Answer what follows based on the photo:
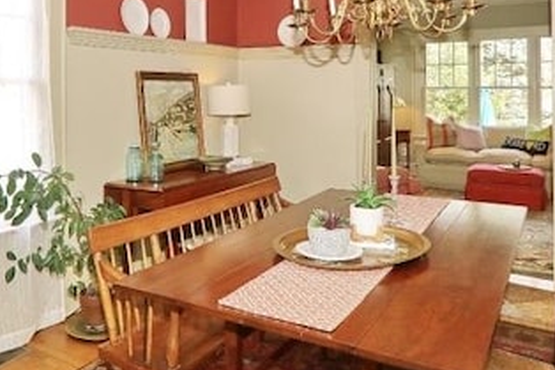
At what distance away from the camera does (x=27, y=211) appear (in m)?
2.64

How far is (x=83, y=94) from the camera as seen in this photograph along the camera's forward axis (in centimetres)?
308

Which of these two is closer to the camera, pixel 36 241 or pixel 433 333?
pixel 433 333

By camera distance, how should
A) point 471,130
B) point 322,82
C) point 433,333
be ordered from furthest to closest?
point 471,130, point 322,82, point 433,333

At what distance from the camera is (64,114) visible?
2.96m

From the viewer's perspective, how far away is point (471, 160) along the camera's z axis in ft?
24.5

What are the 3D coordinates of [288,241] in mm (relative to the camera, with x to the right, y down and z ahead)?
(36, 210, 2123)

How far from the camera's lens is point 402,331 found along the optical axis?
1.43 m

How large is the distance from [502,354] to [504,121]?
709cm

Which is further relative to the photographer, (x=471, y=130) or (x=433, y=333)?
(x=471, y=130)

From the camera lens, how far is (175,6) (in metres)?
3.83

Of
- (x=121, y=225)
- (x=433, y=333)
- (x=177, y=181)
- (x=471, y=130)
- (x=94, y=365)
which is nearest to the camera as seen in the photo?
(x=433, y=333)

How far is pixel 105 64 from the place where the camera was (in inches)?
126

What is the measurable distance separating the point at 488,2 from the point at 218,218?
647 centimetres

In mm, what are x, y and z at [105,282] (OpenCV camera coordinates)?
(-586, 322, 1795)

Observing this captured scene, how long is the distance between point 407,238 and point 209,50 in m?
2.65

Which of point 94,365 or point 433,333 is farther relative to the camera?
point 94,365

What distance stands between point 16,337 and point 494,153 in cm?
646

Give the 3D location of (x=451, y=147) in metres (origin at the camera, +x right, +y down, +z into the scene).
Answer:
(2.47, -0.57, 7.95)

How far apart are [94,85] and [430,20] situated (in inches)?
78.6

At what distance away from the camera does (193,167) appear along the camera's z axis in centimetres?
393

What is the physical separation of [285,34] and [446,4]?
102 inches

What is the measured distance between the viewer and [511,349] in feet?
10.2
